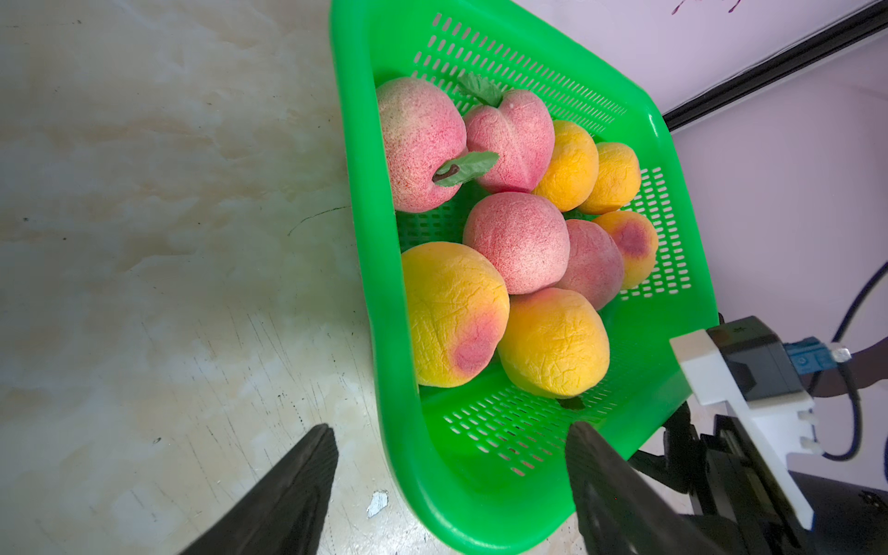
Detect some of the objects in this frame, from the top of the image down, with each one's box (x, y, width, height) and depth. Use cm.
- green plastic basket: [331, 0, 386, 553]; 14.8 cm
- pink peach: [377, 77, 89, 136]; 16.8 cm
- pink peach: [464, 89, 91, 104]; 21.3 cm
- yellow peach: [532, 120, 67, 92]; 26.0 cm
- yellow peach: [578, 142, 63, 73]; 30.3 cm
- pink peach: [463, 192, 107, 102]; 19.7 cm
- yellow peach: [594, 211, 65, 79]; 29.6 cm
- pink peach: [555, 219, 69, 91]; 24.8 cm
- yellow peach: [402, 242, 108, 145]; 14.7 cm
- yellow peach: [498, 288, 112, 110]; 19.2 cm

